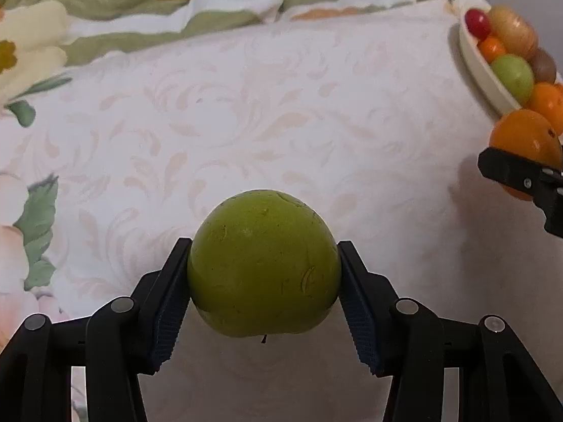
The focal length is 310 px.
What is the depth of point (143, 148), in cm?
17.7
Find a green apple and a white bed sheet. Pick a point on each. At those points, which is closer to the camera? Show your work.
Green apple: pixel (264, 262), depth ≈ 8.6 cm
White bed sheet: pixel (248, 110), depth ≈ 19.8 cm
Compare the depths: 8.6 < 19.8
Closer: green apple
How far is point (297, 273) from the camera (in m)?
0.087
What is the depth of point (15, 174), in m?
0.155
